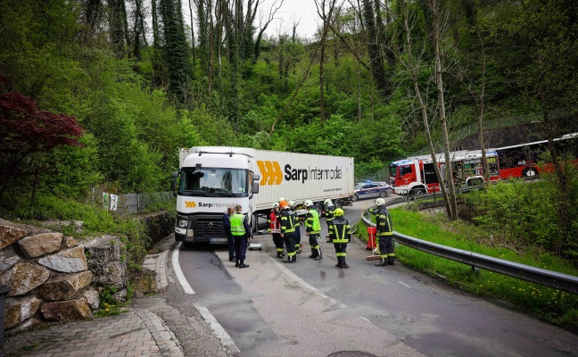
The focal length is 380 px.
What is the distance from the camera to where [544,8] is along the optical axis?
17.8 metres

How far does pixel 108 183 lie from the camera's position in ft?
49.9

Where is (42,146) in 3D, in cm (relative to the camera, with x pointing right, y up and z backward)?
(-527, 68, -817)

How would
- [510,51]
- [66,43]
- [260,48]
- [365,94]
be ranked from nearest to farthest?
[66,43] < [510,51] < [365,94] < [260,48]

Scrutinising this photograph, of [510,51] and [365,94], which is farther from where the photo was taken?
[365,94]

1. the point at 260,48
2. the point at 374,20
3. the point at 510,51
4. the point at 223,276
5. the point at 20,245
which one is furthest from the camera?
the point at 260,48

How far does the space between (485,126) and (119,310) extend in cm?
3972

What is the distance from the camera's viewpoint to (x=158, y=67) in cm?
4250

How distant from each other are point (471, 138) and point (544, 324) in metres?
37.7

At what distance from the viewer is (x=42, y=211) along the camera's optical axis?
799cm

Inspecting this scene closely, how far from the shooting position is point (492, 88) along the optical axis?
127 ft

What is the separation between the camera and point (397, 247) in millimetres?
11766

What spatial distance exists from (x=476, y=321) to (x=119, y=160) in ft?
48.3

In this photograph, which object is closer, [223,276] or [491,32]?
[223,276]

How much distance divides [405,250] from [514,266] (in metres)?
4.44

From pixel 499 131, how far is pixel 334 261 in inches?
1311

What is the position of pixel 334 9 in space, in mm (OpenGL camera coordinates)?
(3657, 13721, -31047)

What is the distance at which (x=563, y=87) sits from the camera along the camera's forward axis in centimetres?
1602

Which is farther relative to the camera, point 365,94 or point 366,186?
point 365,94

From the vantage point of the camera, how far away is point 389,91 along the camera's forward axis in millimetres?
45406

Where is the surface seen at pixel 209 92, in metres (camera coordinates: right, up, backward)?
(-6.76, 7.29, -32.41)

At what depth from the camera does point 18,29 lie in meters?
10.6

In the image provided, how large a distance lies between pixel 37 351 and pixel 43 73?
8.69 metres
